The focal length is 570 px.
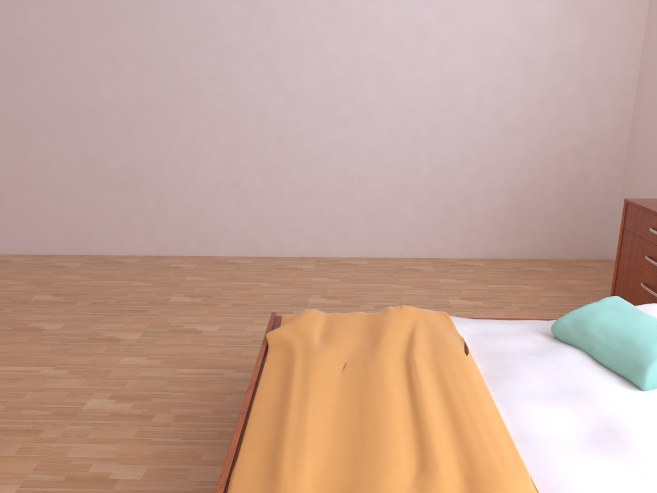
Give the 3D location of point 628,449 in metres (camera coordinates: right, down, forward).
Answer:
(0.77, 0.52, 1.46)

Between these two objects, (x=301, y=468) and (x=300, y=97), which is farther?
(x=300, y=97)

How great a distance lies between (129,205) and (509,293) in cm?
266

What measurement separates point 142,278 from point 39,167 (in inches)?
46.2

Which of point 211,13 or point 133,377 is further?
point 211,13

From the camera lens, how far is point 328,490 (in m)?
1.30

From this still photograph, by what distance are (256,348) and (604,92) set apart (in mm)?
2841

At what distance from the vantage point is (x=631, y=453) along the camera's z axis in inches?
56.7

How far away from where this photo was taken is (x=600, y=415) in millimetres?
1609

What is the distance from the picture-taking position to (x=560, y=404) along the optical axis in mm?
1664

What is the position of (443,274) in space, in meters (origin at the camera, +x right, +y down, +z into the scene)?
(0.76, 0.18, 3.76)

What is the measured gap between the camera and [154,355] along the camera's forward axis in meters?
2.64

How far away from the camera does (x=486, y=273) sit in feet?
12.4

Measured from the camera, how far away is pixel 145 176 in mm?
4003

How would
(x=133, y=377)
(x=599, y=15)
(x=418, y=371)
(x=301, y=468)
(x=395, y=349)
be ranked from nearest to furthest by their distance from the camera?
1. (x=301, y=468)
2. (x=418, y=371)
3. (x=395, y=349)
4. (x=133, y=377)
5. (x=599, y=15)

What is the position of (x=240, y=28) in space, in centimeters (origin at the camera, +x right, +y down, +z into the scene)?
(-57, -142, 371)

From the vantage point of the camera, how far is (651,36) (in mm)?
3573

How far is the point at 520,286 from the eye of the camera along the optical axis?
139 inches

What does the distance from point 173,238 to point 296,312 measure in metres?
1.43

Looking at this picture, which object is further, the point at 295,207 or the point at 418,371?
the point at 295,207

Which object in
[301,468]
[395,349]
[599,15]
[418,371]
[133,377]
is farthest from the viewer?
[599,15]

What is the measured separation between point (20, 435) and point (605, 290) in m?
3.17

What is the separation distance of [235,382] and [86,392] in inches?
23.7
